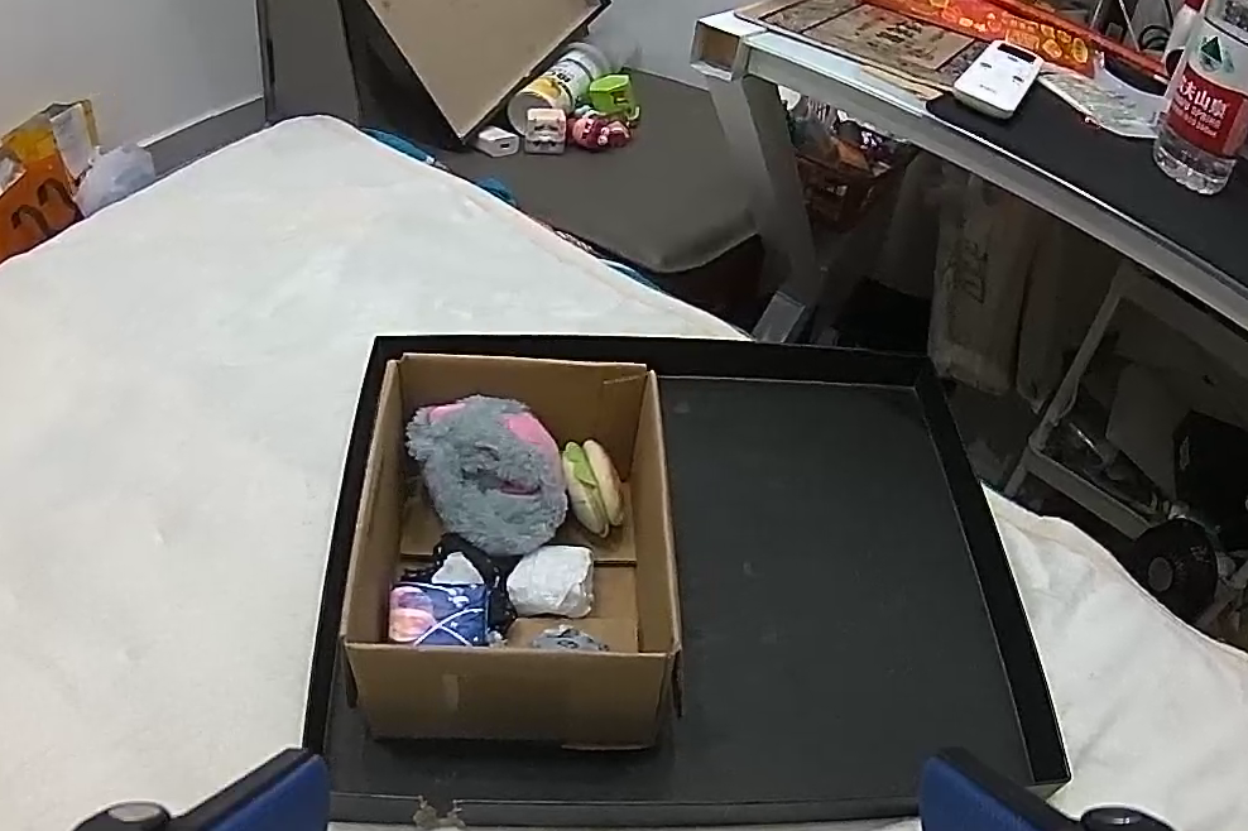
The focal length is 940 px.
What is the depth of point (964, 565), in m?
0.593
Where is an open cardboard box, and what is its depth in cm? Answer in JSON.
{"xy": [514, 685], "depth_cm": 42.3}
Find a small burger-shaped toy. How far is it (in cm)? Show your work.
Pixel: (596, 485)
Opposite edges: (584, 441), (608, 535)
Span in pixels = √((608 − 584)² + (535 − 441)²) = 97 px
Physical span ≈ 5.7 cm
Depth = focal length × physical span / span in pixels = 940 × 5.7 / 97 = 55.2 cm
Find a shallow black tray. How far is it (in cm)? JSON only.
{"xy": [843, 577], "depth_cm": 57.7}
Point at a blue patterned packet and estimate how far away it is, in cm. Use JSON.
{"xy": [438, 611], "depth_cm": 47.4}
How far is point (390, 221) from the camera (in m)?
0.785
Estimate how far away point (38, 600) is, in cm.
50.2
